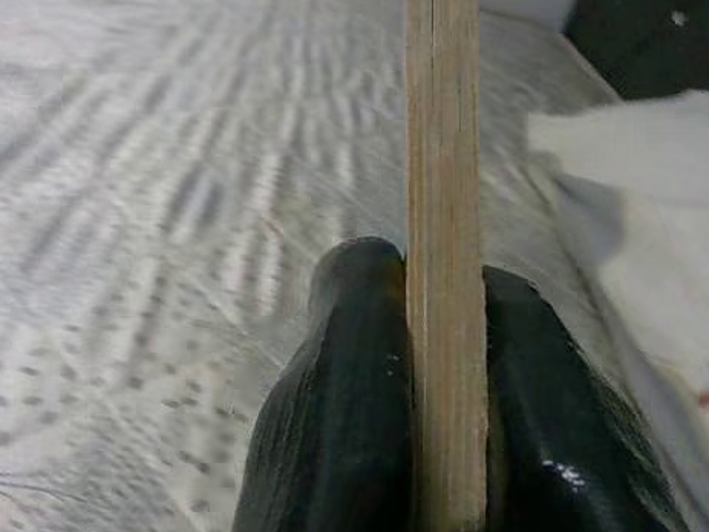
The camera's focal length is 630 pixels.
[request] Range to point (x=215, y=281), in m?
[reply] About 0.453 m.
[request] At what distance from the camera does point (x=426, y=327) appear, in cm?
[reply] About 6.7 cm.
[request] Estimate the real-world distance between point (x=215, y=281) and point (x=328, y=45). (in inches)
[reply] About 22.6 in.
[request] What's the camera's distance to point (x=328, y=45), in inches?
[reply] About 36.0 in.
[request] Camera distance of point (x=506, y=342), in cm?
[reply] About 7.0 cm.
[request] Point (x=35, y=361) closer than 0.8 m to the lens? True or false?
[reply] True.
